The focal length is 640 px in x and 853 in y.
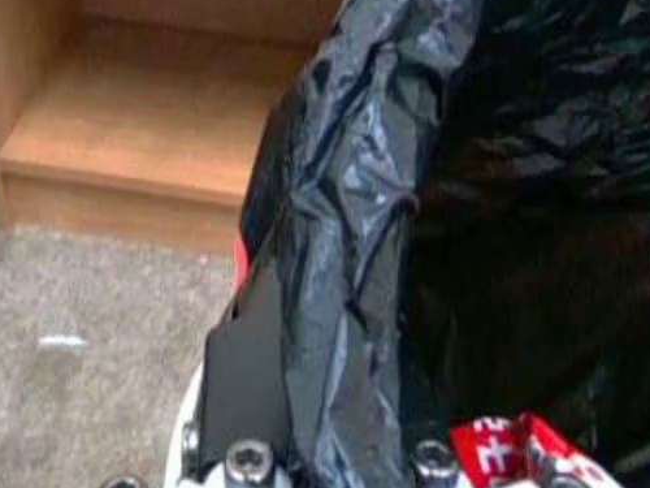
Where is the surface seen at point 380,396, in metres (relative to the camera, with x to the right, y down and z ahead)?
(0.008, 0.017, 0.098)

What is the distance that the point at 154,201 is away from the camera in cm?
66.7

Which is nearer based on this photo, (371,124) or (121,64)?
(371,124)

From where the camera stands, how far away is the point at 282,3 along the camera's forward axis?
0.881 metres

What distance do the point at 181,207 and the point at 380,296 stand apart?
23.25 inches

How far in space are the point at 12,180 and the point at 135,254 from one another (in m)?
0.145

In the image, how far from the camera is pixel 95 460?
50.4cm

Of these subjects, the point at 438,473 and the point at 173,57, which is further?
the point at 173,57

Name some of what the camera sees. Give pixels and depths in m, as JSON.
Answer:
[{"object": "liner", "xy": [358, 237], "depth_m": 0.106}]

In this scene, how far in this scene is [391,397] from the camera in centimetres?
9.8

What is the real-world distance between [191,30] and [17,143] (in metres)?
0.306

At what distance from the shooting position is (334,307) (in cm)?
10.2

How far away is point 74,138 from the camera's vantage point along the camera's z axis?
672 mm

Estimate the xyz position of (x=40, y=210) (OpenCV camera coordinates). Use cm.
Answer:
(-31.3, -2.9, 66.7)

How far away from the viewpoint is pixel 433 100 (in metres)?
0.120

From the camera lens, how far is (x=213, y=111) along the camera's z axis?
2.467 feet

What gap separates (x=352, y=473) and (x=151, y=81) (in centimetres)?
73.9
